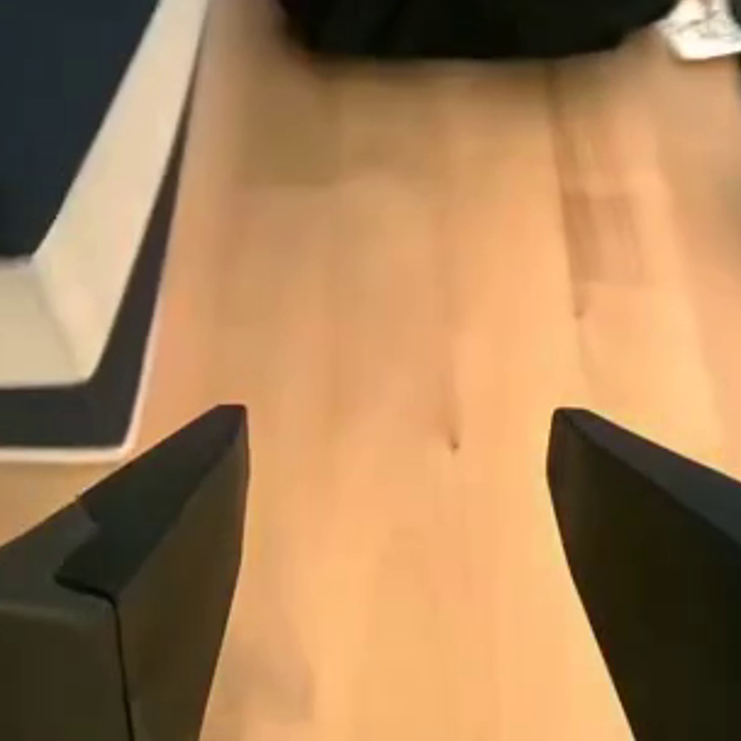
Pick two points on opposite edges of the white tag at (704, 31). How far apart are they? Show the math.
Actual span: about 3.7 cm
Edge pixels: (673, 50), (732, 14)
Span in pixels = sqrt((732 - 673)^2 + (50 - 14)^2) = 69 px
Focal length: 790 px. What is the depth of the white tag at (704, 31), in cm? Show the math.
Depth = focal length * actual span / span in pixels = 790 * 3.7 / 69 = 42.4 cm
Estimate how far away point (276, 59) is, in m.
0.408
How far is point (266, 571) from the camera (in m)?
0.264
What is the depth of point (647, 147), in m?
0.375
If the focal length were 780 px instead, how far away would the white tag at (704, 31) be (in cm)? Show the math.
Depth = focal length * actual span / span in pixels = 780 * 3.7 / 69 = 41.8 cm
